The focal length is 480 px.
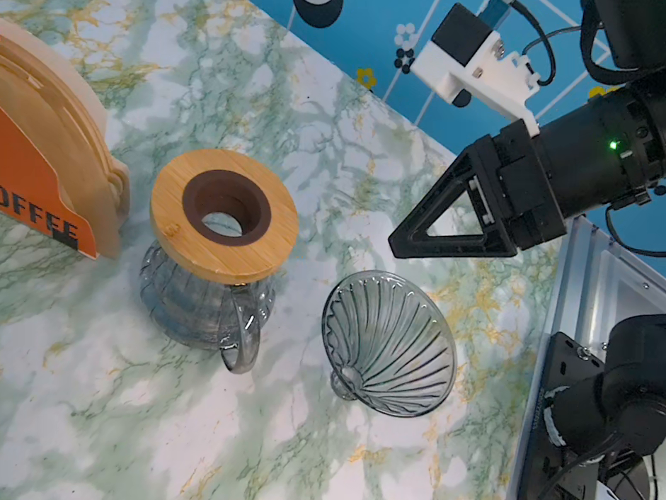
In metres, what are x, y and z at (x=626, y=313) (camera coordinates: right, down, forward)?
(0.367, 0.077, 0.611)

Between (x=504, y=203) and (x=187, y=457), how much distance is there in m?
0.263

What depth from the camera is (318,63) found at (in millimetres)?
641

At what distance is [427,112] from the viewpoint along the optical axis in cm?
69.6

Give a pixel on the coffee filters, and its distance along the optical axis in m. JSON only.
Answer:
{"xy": [46, 108], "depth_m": 0.323}

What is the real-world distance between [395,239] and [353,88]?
36.6cm

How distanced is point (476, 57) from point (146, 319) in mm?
293

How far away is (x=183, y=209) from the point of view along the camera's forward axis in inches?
12.14

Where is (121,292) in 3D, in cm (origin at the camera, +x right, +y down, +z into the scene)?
(-17.0, 3.2, 37.4)

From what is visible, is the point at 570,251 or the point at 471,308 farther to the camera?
the point at 570,251

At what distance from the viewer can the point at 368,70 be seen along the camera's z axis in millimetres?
699

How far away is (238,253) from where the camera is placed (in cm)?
30.7

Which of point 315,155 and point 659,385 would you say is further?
point 315,155

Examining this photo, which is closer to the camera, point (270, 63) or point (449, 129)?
point (270, 63)

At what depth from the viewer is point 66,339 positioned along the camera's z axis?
13.33 inches

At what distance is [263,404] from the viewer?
1.214ft

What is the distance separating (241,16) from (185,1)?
2.80 inches

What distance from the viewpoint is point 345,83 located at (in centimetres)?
64.1
